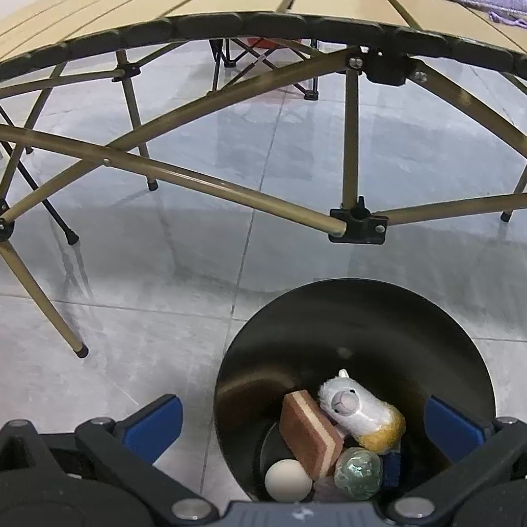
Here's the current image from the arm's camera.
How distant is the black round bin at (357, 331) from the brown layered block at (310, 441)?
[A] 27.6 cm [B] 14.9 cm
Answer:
B
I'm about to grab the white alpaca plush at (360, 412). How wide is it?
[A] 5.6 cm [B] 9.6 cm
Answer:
A
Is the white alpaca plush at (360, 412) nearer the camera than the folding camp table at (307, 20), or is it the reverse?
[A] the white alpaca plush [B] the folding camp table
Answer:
B
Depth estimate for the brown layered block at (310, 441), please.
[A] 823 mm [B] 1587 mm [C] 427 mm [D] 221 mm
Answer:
C
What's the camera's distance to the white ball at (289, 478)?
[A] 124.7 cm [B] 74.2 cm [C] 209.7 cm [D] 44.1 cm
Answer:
D
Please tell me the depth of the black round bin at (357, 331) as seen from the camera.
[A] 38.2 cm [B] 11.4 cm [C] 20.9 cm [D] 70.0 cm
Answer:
A
